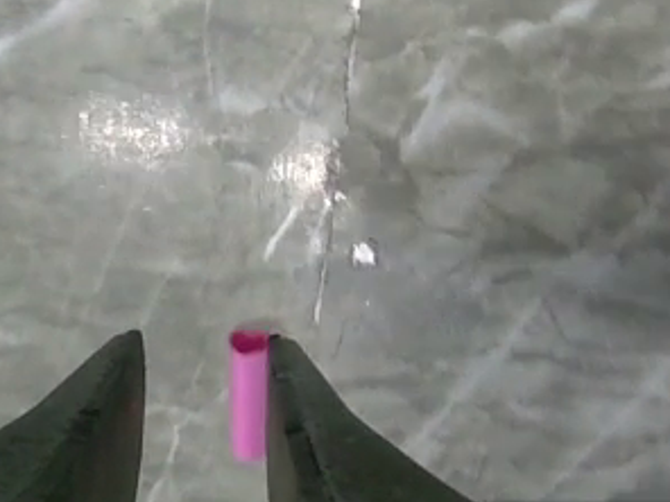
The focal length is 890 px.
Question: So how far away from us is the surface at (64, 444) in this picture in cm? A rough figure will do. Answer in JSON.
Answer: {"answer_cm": 9}

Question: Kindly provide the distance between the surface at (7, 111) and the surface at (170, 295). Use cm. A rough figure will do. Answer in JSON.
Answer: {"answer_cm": 6}

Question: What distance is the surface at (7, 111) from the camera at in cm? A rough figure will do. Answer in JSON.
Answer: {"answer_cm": 21}

